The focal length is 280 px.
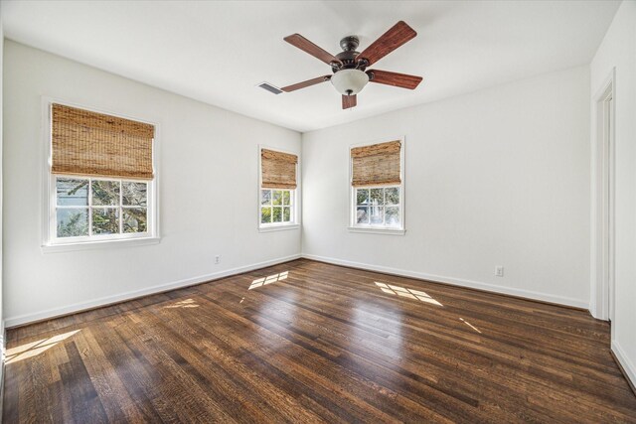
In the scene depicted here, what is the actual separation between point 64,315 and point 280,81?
357 cm

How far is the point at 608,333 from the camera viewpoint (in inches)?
99.6

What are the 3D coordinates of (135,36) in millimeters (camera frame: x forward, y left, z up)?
(2547, 1687, 1627)

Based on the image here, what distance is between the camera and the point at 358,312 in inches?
120

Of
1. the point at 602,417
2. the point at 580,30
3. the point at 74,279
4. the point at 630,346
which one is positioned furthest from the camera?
the point at 74,279

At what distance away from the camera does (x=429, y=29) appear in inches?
96.3

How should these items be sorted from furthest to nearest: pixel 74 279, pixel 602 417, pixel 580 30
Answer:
pixel 74 279 → pixel 580 30 → pixel 602 417

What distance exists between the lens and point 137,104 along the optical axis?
3461 mm

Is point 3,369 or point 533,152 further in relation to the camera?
point 533,152

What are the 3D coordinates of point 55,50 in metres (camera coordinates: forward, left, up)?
(2.78, 2.65, 1.63)

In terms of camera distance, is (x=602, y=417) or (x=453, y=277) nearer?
(x=602, y=417)

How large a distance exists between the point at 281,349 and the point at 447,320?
1715mm

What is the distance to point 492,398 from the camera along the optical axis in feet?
5.61

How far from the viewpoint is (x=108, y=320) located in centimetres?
285

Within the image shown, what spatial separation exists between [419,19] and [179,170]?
133 inches

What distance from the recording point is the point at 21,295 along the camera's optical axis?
2691 mm

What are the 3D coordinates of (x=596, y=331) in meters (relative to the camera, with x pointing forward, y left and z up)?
(2.58, -2.61, -1.12)

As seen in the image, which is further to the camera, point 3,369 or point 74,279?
point 74,279

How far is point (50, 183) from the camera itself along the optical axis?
284 centimetres

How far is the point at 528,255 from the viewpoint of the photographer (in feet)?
11.2

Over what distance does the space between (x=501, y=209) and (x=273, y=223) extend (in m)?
3.78

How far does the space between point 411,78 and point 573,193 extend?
2.35 metres

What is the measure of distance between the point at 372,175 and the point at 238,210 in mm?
2383
